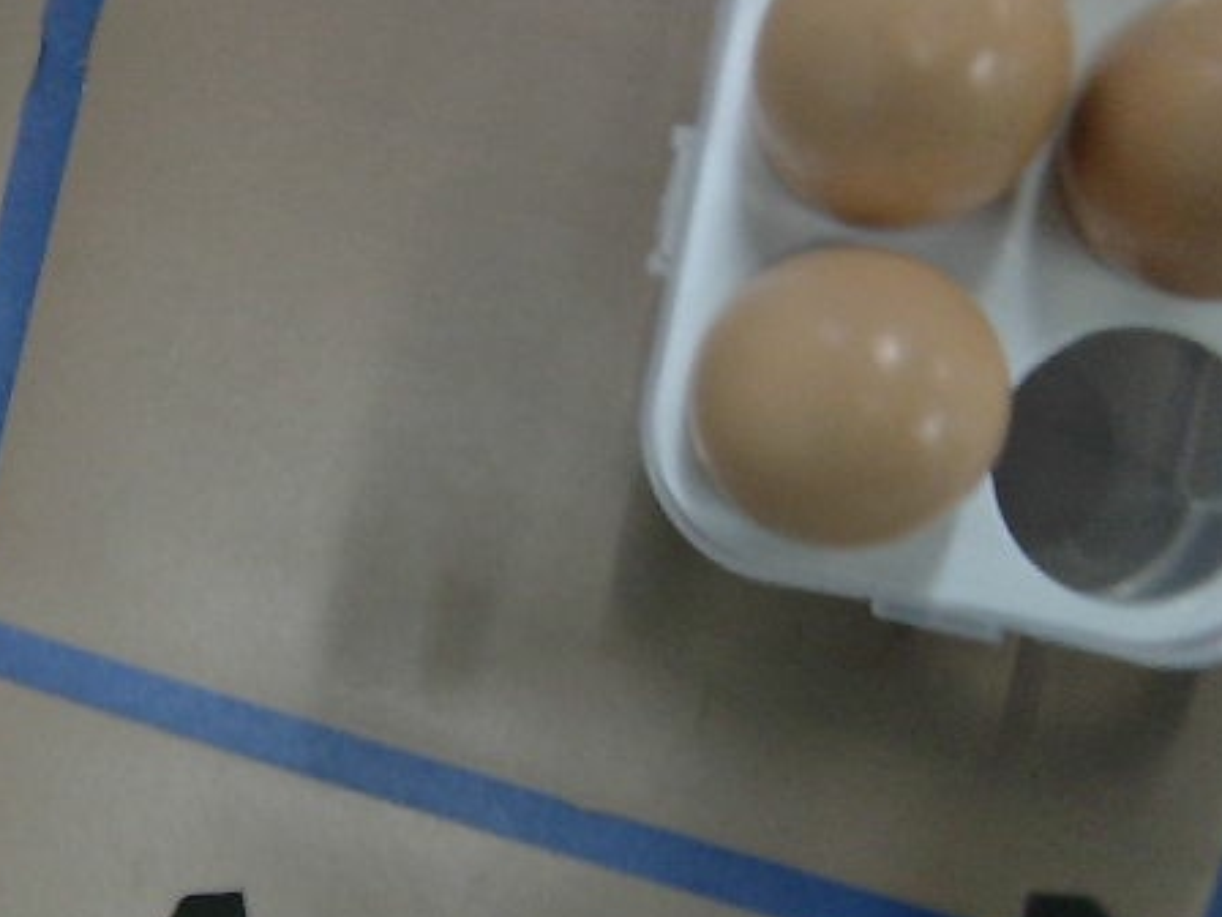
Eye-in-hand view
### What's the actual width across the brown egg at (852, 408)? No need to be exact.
4 cm.

